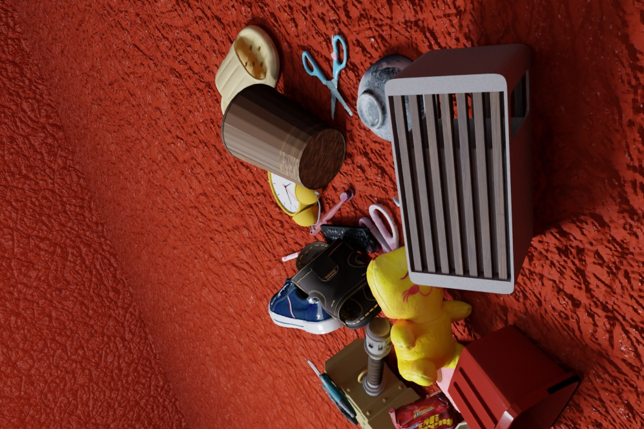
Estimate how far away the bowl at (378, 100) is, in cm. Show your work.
Edge pixels: (398, 54), (378, 136)
Real size across the view ≈ 10.9 cm
Apparent size = sqrt((398 - 378)^2 + (136 - 54)^2) = 84 px
Focal length ≈ 590 px
Distance from the camera = focal length * real size / apparent size = 590 * 10.9 / 84 = 76.6 cm
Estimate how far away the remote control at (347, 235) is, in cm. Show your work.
Edge pixels: (324, 237), (376, 241)
Real size across the view ≈ 8.9 cm
Apparent size = sqrt((376 - 324)^2 + (241 - 237)^2) = 52 px
Distance from the camera = focal length * real size / apparent size = 590 * 8.9 / 52 = 101.0 cm
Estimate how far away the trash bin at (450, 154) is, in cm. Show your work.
Edge pixels: (458, 49), (462, 289)
Real size across the view ≈ 25.5 cm
Apparent size = sqrt((462 - 458)^2 + (289 - 49)^2) = 240 px
Distance from the camera = focal length * real size / apparent size = 590 * 25.5 / 240 = 62.7 cm
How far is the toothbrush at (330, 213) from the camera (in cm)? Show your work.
Edge pixels: (352, 189), (309, 233)
Real size across the view ≈ 10.8 cm
Apparent size = sqrt((352 - 309)^2 + (233 - 189)^2) = 62 px
Distance from the camera = focal length * real size / apparent size = 590 * 10.8 / 62 = 102.8 cm
